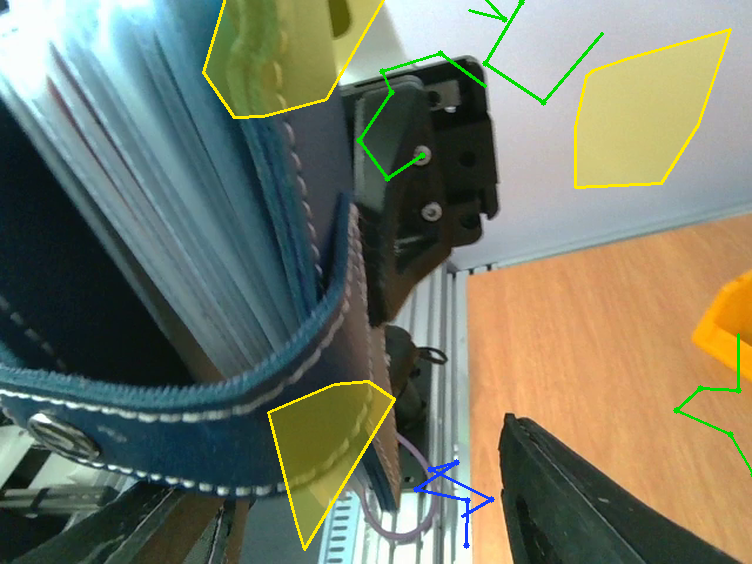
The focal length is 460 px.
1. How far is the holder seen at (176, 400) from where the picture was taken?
approx. 5.4 cm
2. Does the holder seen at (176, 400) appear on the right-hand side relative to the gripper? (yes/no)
no
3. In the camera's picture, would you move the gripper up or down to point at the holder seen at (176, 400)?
up
